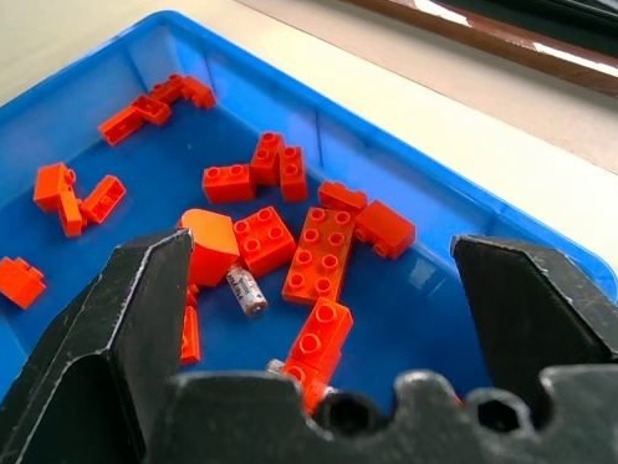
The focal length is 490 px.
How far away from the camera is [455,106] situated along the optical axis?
322mm

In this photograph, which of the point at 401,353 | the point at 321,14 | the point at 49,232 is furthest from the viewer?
the point at 321,14

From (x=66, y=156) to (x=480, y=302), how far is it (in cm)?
33.1

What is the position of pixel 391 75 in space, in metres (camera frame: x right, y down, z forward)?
(0.058, -0.111, 0.348)

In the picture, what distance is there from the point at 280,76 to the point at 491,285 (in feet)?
0.693

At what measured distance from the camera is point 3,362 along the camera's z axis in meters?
0.223

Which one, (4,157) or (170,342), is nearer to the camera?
(170,342)

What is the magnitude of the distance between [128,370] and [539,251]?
2.44 inches

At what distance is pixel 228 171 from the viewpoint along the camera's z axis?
0.958ft

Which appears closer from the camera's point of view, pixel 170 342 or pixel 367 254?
pixel 170 342

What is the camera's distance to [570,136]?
29.5cm

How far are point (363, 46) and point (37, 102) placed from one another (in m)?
0.233

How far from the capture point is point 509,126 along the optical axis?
306 mm

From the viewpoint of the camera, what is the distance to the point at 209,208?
0.297 meters

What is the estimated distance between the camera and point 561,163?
284 mm

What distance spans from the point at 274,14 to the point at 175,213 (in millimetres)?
208

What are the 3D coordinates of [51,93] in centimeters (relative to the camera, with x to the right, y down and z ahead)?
(-17.2, -9.3, 32.0)

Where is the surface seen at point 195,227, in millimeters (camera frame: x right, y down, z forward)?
(-58, -3, 249)

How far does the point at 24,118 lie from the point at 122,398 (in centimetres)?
31.9

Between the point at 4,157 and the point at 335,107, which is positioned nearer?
the point at 335,107

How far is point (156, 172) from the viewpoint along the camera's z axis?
324mm

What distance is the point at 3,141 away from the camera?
0.312m

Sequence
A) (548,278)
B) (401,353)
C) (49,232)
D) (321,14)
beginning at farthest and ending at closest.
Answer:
(321,14) → (49,232) → (401,353) → (548,278)
